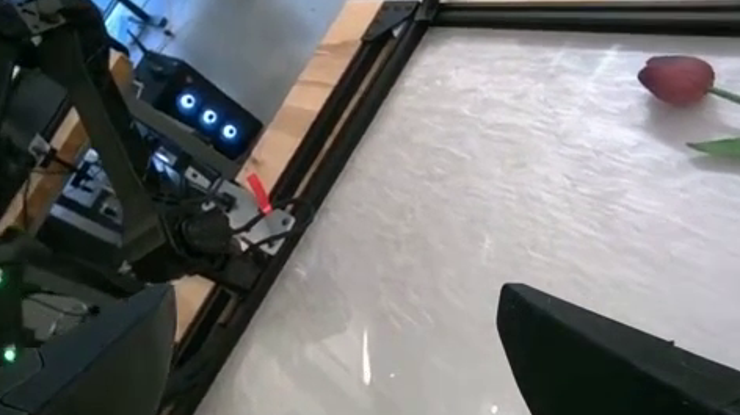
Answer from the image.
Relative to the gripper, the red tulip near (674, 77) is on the right.
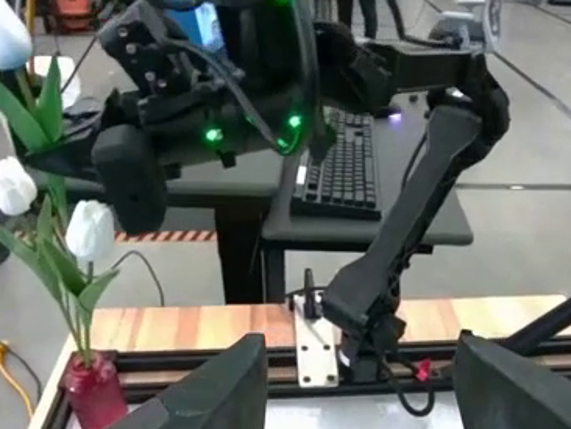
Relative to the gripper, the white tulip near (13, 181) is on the left.
